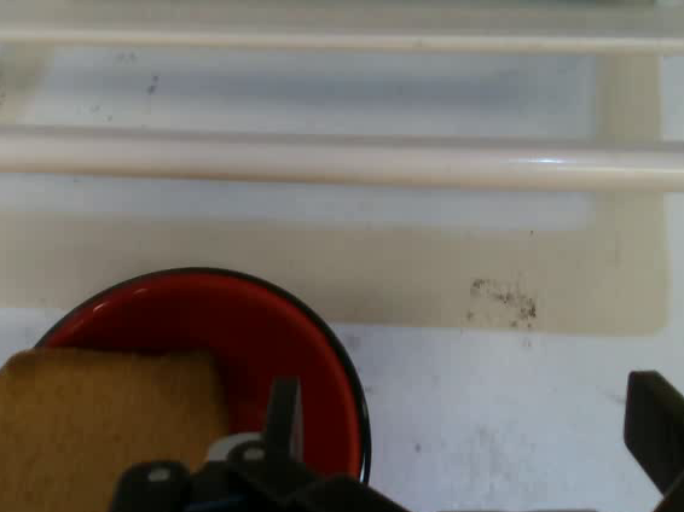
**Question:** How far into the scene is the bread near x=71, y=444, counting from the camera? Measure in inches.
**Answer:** Relative to the camera, the bread near x=71, y=444 sits at a depth of 10.8 in.

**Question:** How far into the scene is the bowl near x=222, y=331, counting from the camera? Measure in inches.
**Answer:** Relative to the camera, the bowl near x=222, y=331 sits at a depth of 13.2 in.

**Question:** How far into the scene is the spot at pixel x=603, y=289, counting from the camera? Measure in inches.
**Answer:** Relative to the camera, the spot at pixel x=603, y=289 sits at a depth of 14.8 in.

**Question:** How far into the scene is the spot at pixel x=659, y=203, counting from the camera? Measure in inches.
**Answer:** Relative to the camera, the spot at pixel x=659, y=203 sits at a depth of 15.6 in.

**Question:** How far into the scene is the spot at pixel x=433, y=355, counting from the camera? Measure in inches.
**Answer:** Relative to the camera, the spot at pixel x=433, y=355 sits at a depth of 14.4 in.

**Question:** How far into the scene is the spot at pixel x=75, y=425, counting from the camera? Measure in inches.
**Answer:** Relative to the camera, the spot at pixel x=75, y=425 sits at a depth of 11.0 in.

